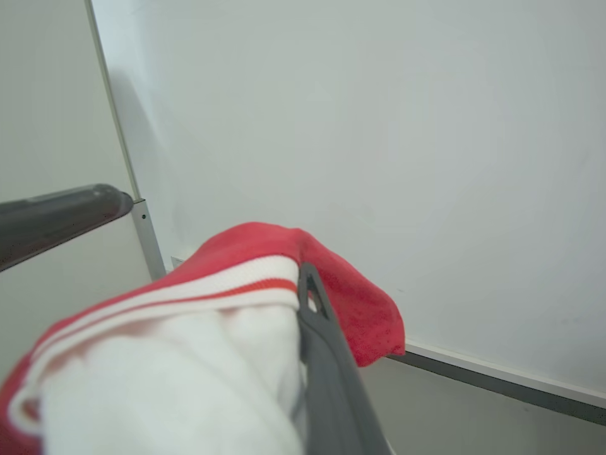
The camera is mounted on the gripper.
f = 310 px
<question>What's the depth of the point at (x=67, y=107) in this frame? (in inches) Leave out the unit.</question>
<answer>24.2</answer>
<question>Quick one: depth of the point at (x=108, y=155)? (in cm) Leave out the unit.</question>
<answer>70.0</answer>
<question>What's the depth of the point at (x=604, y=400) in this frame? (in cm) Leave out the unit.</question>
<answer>51.1</answer>
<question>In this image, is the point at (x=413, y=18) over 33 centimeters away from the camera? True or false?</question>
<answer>true</answer>
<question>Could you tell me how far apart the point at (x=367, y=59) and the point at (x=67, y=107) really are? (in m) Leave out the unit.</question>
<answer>0.605</answer>
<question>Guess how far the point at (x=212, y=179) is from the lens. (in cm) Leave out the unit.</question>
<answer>78.3</answer>
